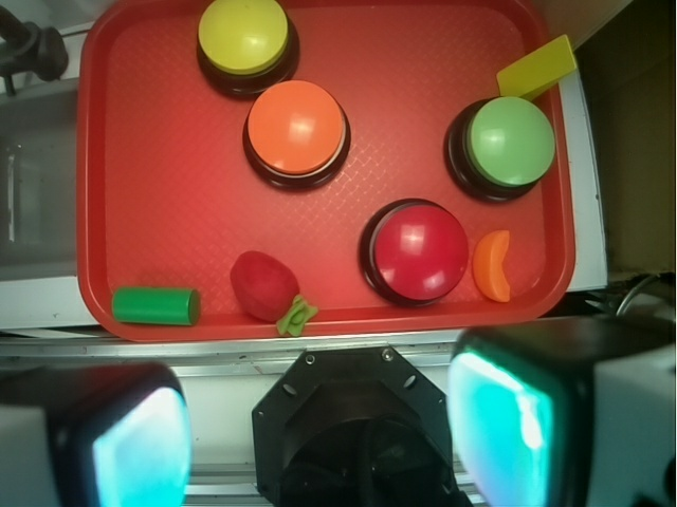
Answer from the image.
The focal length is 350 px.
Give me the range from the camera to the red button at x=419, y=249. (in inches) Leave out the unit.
10.2
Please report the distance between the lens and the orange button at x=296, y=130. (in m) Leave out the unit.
0.265
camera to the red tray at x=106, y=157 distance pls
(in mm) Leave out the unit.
293
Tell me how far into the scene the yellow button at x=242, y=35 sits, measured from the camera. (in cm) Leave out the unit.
26.6
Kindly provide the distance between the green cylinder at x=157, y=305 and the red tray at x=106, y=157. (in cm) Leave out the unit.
14.0
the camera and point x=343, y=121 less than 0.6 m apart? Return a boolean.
true
